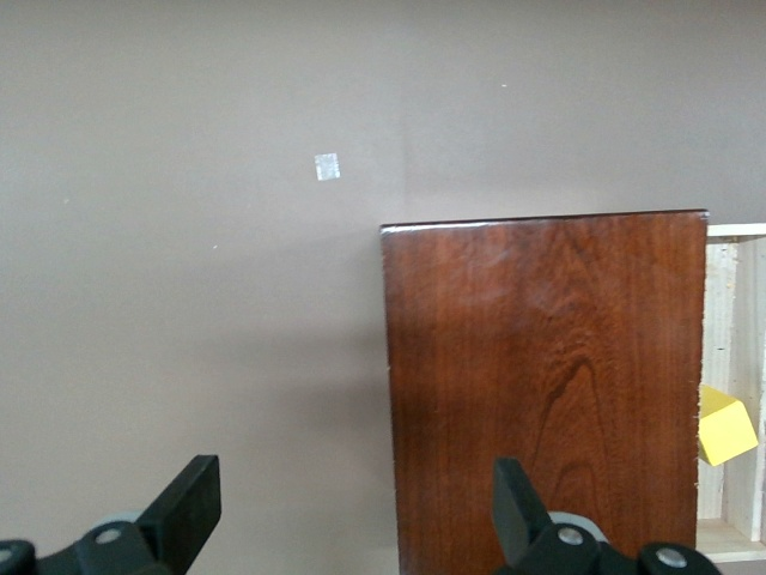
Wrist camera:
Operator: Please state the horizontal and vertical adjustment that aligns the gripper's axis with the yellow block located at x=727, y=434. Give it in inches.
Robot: 12.8 in right, then 3.6 in down
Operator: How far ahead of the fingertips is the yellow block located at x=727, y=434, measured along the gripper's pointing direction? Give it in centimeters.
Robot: roughly 25.7 cm
